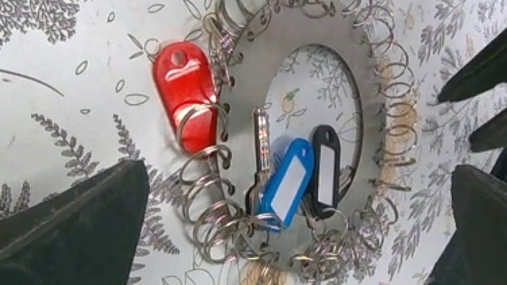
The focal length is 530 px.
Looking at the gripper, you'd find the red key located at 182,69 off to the left in this shot.
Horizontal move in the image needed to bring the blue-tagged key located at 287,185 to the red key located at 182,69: left.
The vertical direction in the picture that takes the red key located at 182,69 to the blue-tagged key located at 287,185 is down.
